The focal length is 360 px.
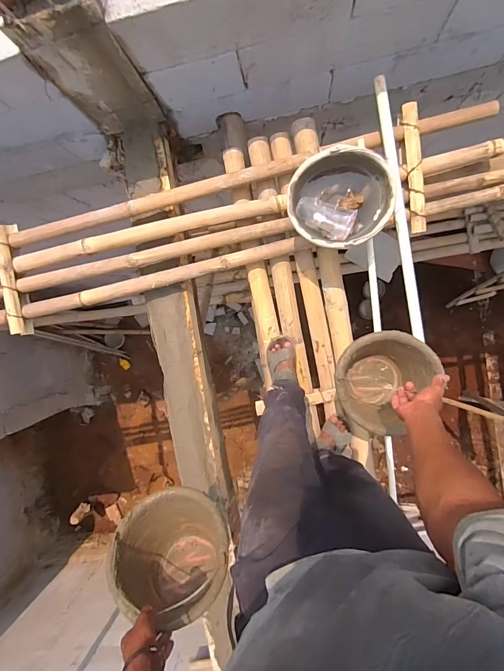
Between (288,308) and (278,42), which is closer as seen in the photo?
(278,42)

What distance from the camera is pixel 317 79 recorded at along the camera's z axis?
124.2 cm

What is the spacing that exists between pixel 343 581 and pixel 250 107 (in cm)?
146.2

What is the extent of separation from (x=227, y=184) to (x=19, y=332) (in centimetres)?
90.2

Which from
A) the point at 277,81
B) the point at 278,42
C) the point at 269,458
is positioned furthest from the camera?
the point at 277,81

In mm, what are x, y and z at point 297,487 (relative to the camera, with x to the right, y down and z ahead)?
(84, 279, 663)

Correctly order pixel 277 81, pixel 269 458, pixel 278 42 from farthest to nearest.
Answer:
pixel 277 81 → pixel 278 42 → pixel 269 458

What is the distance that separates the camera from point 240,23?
0.929 metres

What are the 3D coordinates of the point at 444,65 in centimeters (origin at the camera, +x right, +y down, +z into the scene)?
(69.0, -96.7, 129.4)

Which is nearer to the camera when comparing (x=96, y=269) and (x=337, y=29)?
(x=337, y=29)

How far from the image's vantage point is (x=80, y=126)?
1.322 m

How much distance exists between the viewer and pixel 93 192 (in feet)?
6.373

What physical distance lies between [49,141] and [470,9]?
1.447 meters

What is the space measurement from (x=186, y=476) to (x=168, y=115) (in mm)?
1329

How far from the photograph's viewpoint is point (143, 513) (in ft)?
2.703

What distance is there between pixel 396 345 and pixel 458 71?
1.166 metres

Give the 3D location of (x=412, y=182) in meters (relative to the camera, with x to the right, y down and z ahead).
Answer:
(0.521, -0.498, 1.174)

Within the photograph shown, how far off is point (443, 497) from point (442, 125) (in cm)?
111.7

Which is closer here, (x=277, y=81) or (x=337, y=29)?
(x=337, y=29)

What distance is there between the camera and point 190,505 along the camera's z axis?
829 mm

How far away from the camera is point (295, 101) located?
4.368ft

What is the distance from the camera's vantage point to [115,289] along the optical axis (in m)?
1.244

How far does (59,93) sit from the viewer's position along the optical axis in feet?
3.475
